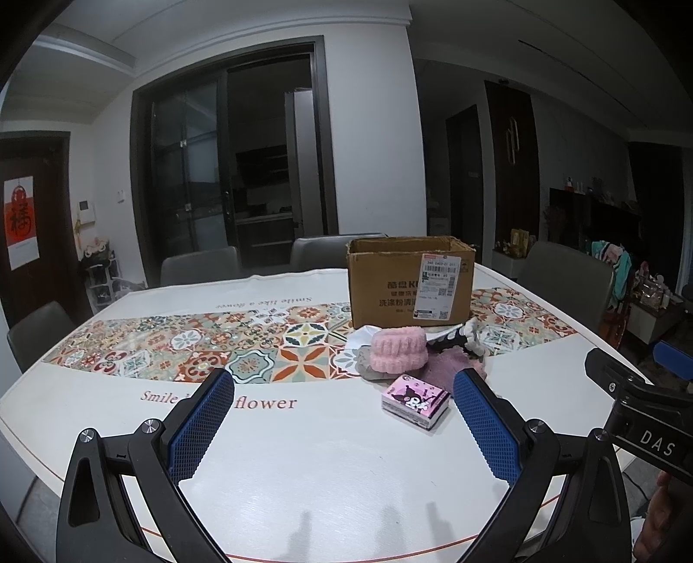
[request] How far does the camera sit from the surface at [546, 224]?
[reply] 231.4 cm
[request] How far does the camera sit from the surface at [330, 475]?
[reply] 22.5 cm
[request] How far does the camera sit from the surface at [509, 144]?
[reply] 203.6 cm
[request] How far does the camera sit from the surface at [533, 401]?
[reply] 27.2 cm
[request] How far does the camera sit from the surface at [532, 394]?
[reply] 28.4 cm
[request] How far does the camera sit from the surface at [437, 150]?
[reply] 333.7 cm
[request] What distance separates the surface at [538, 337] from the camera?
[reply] 40.5 cm
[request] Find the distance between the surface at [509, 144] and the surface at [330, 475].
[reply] 304.7 cm
